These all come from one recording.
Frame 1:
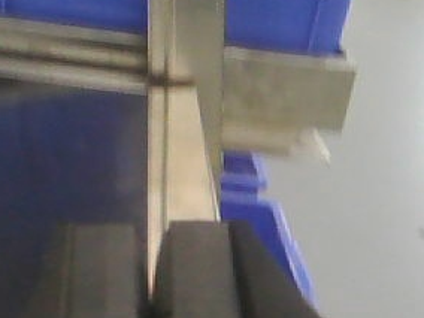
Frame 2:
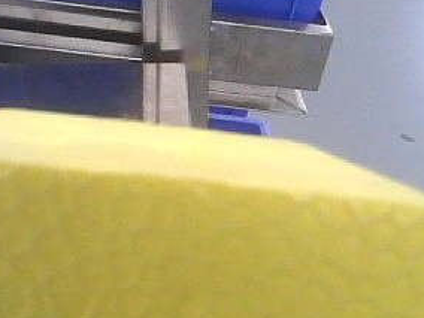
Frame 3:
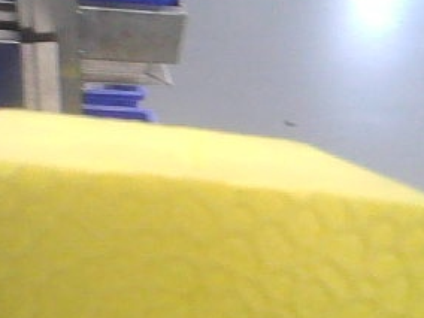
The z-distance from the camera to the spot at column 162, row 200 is 8cm.
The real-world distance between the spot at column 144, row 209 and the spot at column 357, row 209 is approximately 2cm.
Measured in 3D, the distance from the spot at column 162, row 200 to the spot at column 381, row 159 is 221cm.
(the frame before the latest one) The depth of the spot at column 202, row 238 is 8cm.
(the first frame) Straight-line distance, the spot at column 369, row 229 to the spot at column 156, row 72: 144cm.
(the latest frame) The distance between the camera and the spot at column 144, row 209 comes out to 8cm.
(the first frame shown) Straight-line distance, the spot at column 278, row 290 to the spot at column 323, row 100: 60cm.
